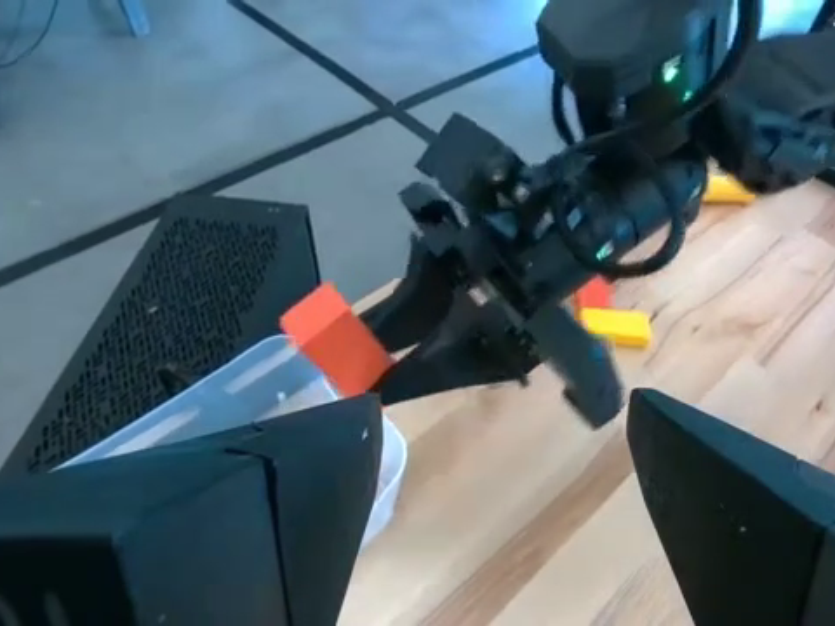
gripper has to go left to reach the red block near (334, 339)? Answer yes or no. Yes
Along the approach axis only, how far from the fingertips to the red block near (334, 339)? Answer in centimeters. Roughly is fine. 16 centimeters.
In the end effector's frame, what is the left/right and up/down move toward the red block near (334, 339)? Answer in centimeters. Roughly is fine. Left by 7 centimeters, then down by 5 centimeters.
